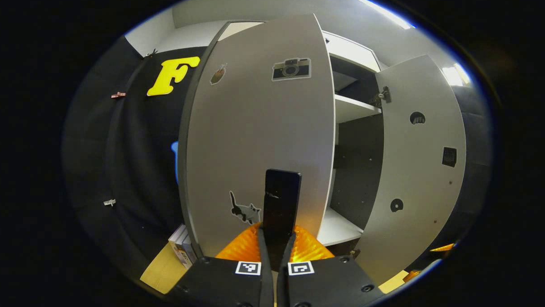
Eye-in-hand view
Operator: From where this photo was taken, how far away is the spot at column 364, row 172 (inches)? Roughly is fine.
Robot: Its depth is about 4 inches.
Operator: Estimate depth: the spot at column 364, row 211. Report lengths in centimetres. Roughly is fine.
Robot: I'd estimate 8 centimetres.
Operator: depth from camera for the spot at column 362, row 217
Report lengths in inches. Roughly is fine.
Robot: Roughly 3 inches from the viewpoint.
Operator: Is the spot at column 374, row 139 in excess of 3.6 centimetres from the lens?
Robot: yes
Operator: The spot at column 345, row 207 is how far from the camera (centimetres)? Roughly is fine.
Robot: Estimated at 11 centimetres.
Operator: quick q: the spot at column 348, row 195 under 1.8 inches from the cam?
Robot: no
